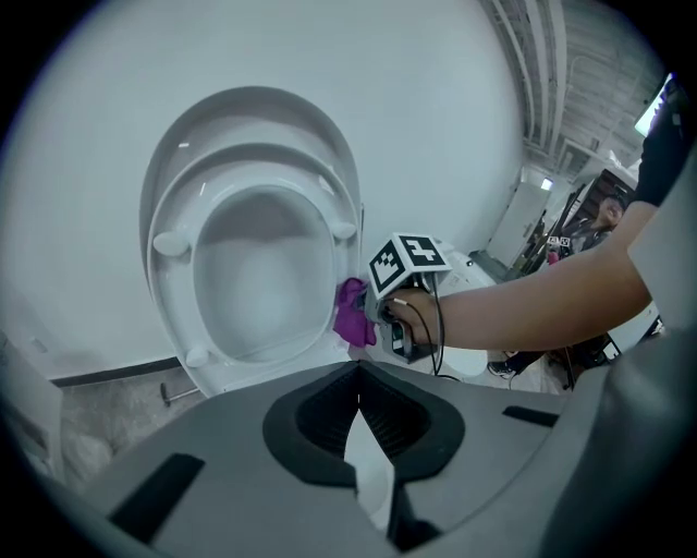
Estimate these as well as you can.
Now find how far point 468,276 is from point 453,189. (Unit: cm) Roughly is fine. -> Approx. 78cm
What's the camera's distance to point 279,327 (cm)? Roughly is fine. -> Approx. 37cm
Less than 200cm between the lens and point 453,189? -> Yes
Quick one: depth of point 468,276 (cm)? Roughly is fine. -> Approx. 133cm
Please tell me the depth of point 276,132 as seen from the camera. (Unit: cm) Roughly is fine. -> Approx. 19cm
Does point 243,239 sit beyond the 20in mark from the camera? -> No
